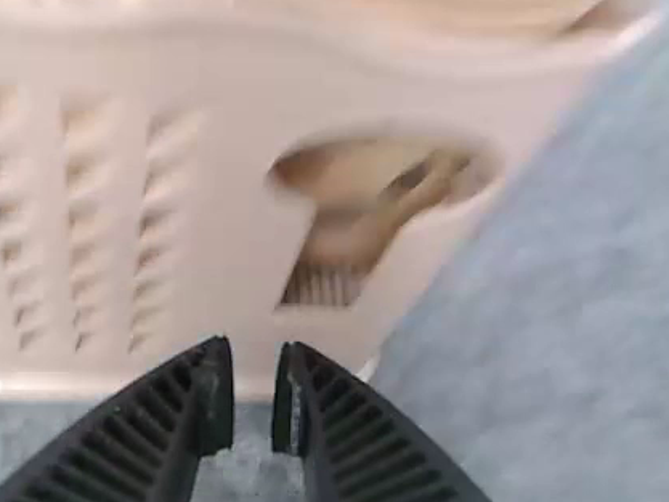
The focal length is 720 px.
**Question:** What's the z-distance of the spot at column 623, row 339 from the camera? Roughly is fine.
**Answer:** Close to 11 in.

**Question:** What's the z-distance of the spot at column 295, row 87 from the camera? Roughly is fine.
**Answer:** Close to 5 in.

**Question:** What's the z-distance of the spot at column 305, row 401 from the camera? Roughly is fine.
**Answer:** Close to 5 in.

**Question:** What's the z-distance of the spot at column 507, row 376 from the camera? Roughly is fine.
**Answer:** Close to 11 in.

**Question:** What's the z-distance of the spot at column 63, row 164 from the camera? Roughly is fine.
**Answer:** Close to 5 in.

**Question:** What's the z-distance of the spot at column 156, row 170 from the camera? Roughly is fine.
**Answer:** Close to 5 in.

